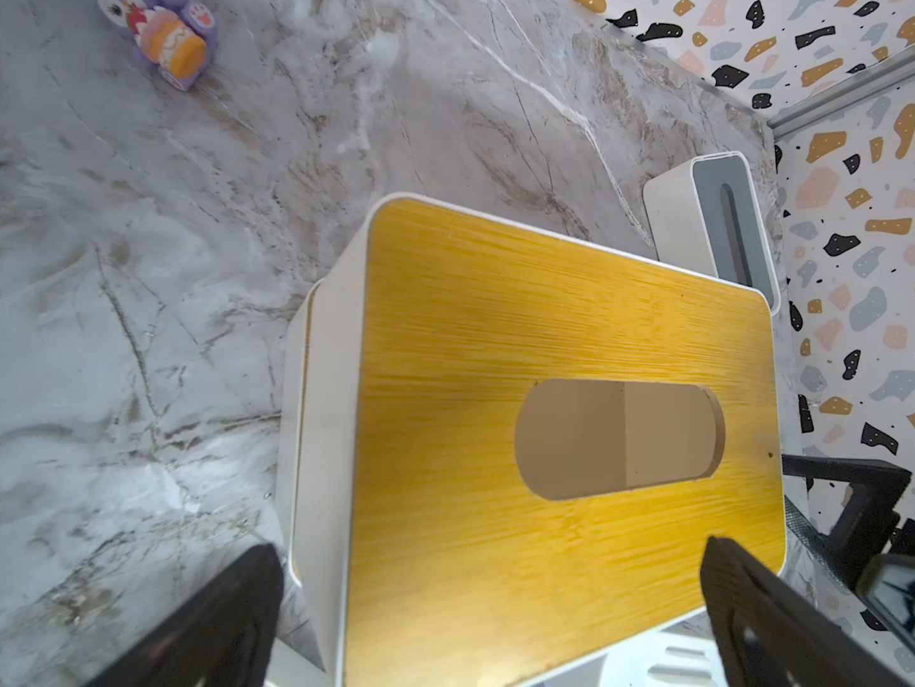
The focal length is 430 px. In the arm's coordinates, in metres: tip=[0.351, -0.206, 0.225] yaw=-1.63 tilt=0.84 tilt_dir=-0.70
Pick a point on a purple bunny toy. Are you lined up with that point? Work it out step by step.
Purple bunny toy: pixel (157, 26)
Spot straight below the gripper: (452, 540)
Error right in the picture ≈ -0.095 m
Error up in the picture ≈ 0.213 m
Picture right, in the arm's axes = (cos(yaw), sin(yaw)) = (cos(-1.63), sin(-1.63)) = (-0.059, -0.998)
Picture up, in the arm's axes = (-sin(yaw), cos(yaw)) = (0.998, -0.059)
Move = error right × picture right + error up × picture up = -0.095 × (-0.059, -0.998) + 0.213 × (0.998, -0.059) = (0.218, 0.082) m
Goal = tip + move = (0.351, -0.206) + (0.218, 0.082) = (0.569, -0.124) m
Length of the move = √(0.218² + 0.082²) = 0.233 m
Lined up (within 0.02 m)? 0.233 ≥ 0.02, so no
